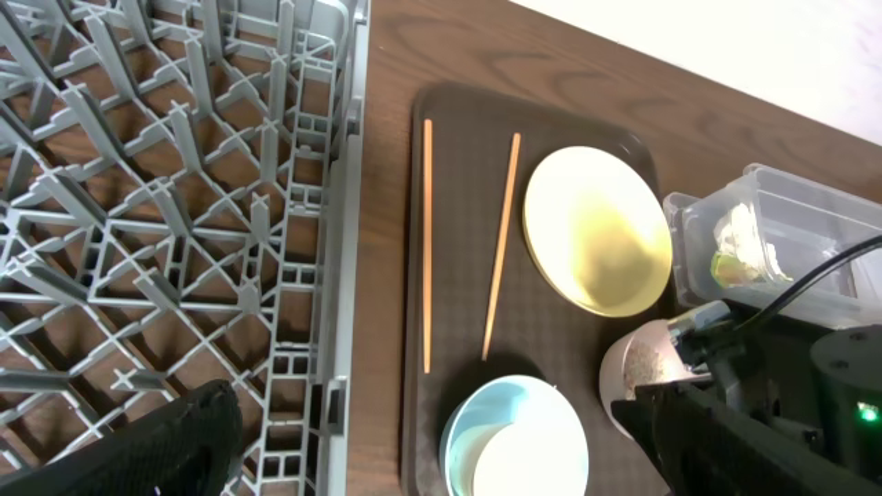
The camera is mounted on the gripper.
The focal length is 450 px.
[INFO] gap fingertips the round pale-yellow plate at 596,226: 420 mm
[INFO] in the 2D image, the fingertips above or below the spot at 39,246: below
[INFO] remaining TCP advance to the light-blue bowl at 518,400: 202 mm
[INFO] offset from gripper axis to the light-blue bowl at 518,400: right by 61 mm, down by 199 mm
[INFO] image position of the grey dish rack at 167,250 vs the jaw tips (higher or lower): higher
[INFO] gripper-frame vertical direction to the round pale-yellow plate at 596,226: down
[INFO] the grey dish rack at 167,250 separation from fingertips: 297 mm
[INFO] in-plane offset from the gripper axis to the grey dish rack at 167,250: left by 196 mm, down by 68 mm
